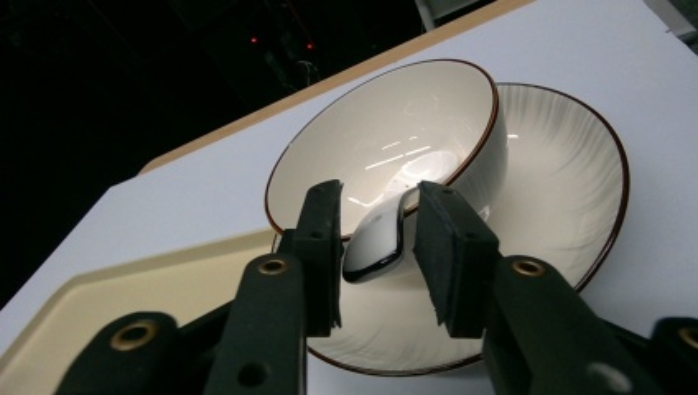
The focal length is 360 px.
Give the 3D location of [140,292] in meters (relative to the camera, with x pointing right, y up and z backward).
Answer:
(-0.192, -0.088, -0.329)

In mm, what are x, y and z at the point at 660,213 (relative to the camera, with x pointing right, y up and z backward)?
(134, -7, -152)

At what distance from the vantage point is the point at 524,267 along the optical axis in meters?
0.070

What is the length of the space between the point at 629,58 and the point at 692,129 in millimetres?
74

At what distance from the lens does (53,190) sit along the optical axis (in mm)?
1117

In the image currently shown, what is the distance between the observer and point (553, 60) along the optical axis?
0.256 metres

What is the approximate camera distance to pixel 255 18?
1.741 meters

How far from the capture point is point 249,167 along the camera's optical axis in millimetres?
402

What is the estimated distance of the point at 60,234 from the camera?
109.5cm

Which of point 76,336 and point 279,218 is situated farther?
point 76,336

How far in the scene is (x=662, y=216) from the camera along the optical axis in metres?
0.151

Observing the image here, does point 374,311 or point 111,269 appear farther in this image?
point 111,269

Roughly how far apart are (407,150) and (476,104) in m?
0.049

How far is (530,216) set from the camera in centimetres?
16.9

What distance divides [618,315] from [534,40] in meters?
0.233

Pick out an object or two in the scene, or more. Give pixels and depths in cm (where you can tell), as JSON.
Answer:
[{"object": "spoon handle", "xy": [377, 239]}, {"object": "bowl", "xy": [387, 140], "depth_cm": 20.2}]

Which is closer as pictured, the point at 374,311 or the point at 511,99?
the point at 374,311

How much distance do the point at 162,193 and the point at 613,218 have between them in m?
0.509
